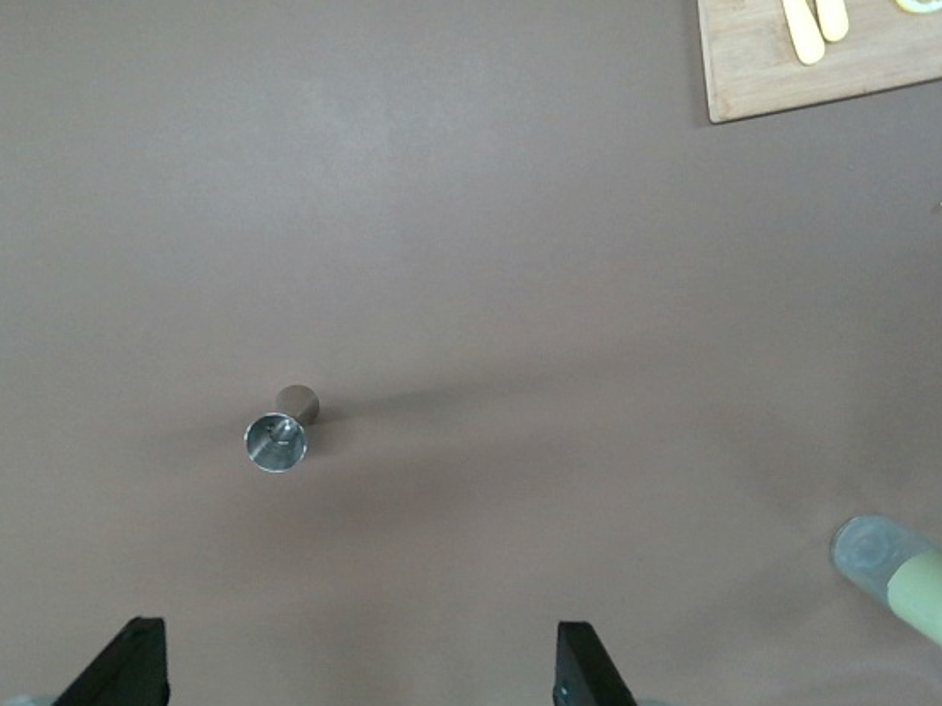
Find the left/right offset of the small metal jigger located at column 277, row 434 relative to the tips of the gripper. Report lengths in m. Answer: 0.092 m left
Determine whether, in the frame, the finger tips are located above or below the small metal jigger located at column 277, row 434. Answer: below
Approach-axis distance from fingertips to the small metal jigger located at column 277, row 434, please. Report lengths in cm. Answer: 35.4 cm
